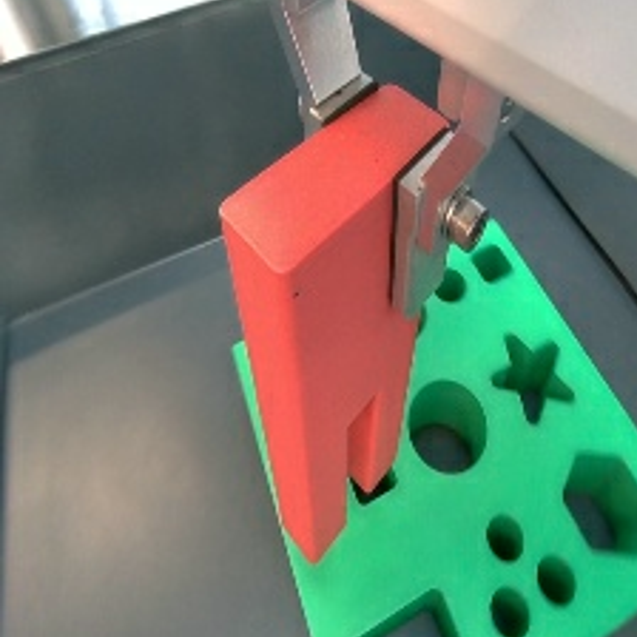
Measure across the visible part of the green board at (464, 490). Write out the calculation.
Physical size ≈ 22.6 cm
Opposite edges: (301, 602), (609, 392)
Apparent size = √((609 − 301)² + (602 − 392)²) = 373 px
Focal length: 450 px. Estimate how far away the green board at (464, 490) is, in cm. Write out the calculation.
Distance from the camera = focal length × physical size ÷ apparent size = 450 × 22.6 ÷ 373 = 27.3 cm
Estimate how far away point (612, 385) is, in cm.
36.0
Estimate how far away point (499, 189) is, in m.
0.463
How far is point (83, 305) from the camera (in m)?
0.413
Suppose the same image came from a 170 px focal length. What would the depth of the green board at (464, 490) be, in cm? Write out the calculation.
Distance from the camera = focal length × physical size ÷ apparent size = 170 × 22.6 ÷ 373 = 10.3 cm
